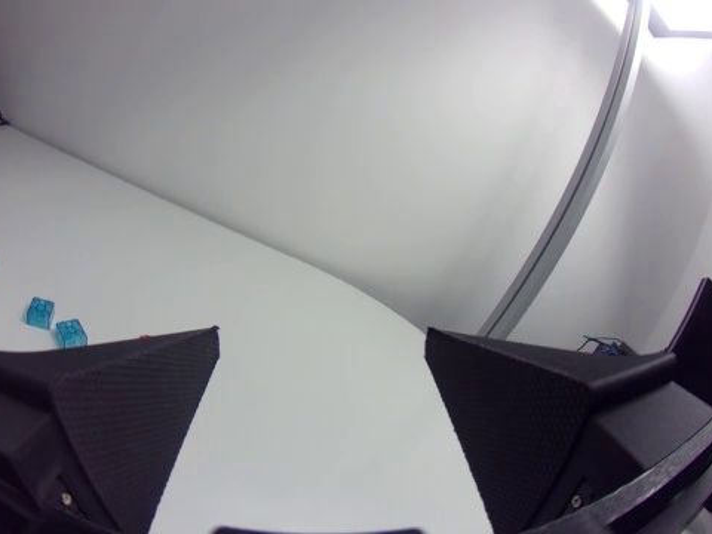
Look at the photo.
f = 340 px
Estimate the distance from the camera to the spot at [266, 258]. (Unit: centimetres) Just the number.
75.4
Estimate the distance from the camera to the spot at [149, 101]. (Unit: centimetres) Just the number.
64.9
Estimate the distance from the camera to the spot at [172, 416]. (Unit: centimetres) Just the number.
7.9
Estimate the distance from the camera to the spot at [459, 209]. (Unit: centimetres) Just the number.
86.5
Estimate the distance from the camera to the spot at [488, 20]. (Unit: centimetres) Just the number.
65.7
Estimate the distance from the camera to the spot at [171, 113]. (Unit: centimetres) Just the number.
67.4
Tell me the distance between the spot at [266, 258] and the spot at [459, 209]. (Unit: centimetres) Just the number.
51.0
